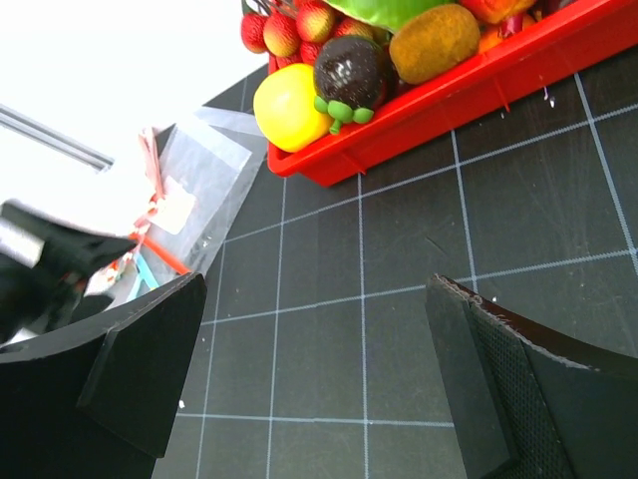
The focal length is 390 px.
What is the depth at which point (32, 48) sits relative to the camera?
2.063ft

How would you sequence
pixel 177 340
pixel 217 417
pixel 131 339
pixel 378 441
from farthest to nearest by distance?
pixel 217 417
pixel 378 441
pixel 177 340
pixel 131 339

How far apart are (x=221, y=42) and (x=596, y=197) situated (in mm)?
557

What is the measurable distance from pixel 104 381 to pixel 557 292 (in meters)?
0.288

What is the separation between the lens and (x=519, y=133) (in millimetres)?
330

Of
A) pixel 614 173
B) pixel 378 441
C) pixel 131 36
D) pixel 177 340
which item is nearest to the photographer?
pixel 177 340

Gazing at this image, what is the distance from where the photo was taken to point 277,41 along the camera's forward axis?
1.243 feet

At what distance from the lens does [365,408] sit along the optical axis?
0.332 m

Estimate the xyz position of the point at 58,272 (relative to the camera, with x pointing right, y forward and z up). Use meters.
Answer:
(-0.245, 0.360, -0.032)

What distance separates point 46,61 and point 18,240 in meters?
0.461

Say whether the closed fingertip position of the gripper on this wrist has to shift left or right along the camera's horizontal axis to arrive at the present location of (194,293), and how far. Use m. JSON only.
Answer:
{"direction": "left", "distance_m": 0.042}

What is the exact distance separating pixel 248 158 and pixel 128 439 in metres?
0.496

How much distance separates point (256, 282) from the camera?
46.5cm

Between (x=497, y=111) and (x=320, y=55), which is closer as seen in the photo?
(x=320, y=55)

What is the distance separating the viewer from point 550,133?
1.029ft

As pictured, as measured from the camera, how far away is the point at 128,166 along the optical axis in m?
0.786

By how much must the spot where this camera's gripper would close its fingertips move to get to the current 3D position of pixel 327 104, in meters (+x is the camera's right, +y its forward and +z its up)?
(0.008, 0.171, 0.128)

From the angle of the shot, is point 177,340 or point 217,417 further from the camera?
point 217,417

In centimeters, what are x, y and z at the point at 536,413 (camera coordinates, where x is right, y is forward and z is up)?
(4.2, 7.6, -3.4)

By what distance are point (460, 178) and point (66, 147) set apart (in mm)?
851

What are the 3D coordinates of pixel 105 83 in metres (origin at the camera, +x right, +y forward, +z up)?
(-0.387, 0.695, 0.279)

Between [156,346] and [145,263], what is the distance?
573 mm

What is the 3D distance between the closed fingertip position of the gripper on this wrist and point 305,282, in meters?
0.272

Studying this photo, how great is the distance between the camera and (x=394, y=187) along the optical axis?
0.390m

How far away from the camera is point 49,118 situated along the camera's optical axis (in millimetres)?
785

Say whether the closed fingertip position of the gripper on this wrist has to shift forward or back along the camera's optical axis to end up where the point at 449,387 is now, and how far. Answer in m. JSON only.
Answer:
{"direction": "back", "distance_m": 0.024}
